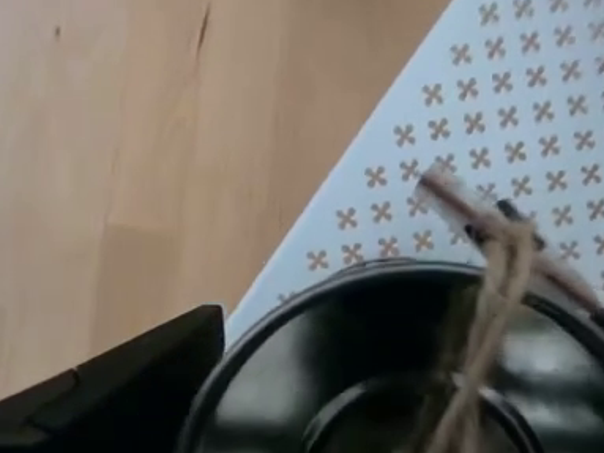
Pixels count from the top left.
Prompt: Any idea how far the dark candle tin at pixel (429,387) is from the spot at pixel (581,157)? Round it. Say it as you would aloud.
Response: Eleven centimetres

Prompt: Any idea how far the spot at pixel (131,319) is from the spot at pixel (93,379)? Round it. Say it as you would aloud.
Response: Twenty-five centimetres

Prompt: Any idea how far the spot at pixel (98,348) is from the spot at pixel (196,381)? Round it. Say it as you would aloud.
Response: Twenty-four centimetres

Prompt: Any idea how far the spot at pixel (76,134) is from the spot at pixel (104,392)? Round it. Say it as you would aloud.
Response: Twenty-eight centimetres

Prompt: Does the camera see the dark candle tin at pixel (429,387) from a shorter distance than the spot at pixel (98,348)?
Response: Yep

Prompt: Distance from camera: which is greater, the spot at pixel (76,134) or the spot at pixel (581,157)?
Response: The spot at pixel (76,134)

Prompt: Of the two, the spot at pixel (104,392) and the spot at pixel (131,319), which one is farther back?
Response: The spot at pixel (131,319)

